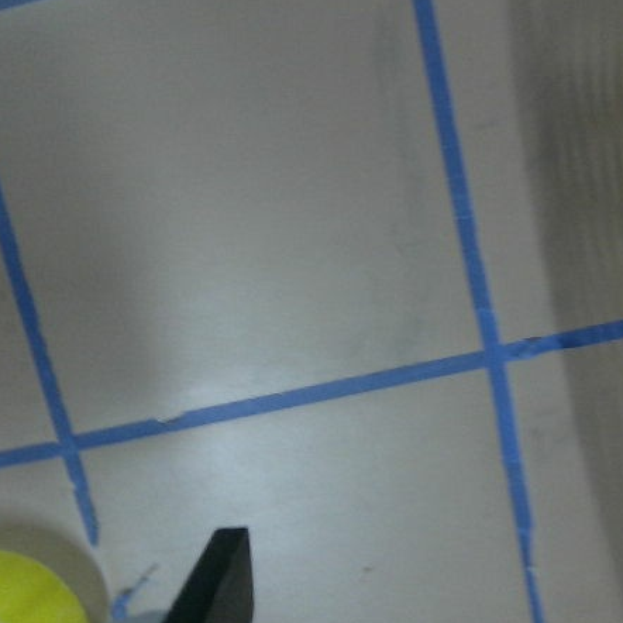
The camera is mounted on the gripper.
How far forward until the jaws are level with the tape at (2, 596), in inches? Just the number. Answer: 6.8
pointing at the tape at (2, 596): required horizontal and vertical move
Report lengths in inches. Answer: left: 8.8 / down: 4.6
